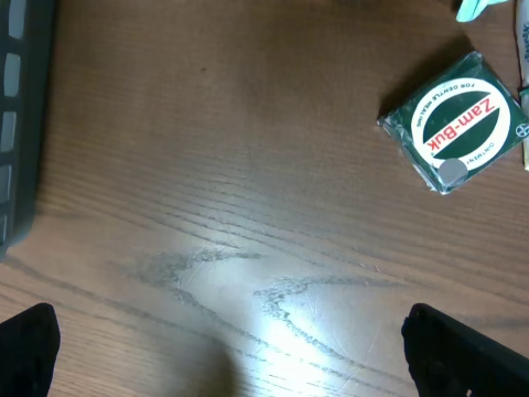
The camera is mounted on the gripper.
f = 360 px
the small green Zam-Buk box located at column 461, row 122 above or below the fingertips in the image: Above.
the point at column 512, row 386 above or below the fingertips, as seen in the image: Below.
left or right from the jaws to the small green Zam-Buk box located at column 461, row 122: Right.
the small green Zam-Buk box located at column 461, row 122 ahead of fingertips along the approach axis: 143 millimeters.
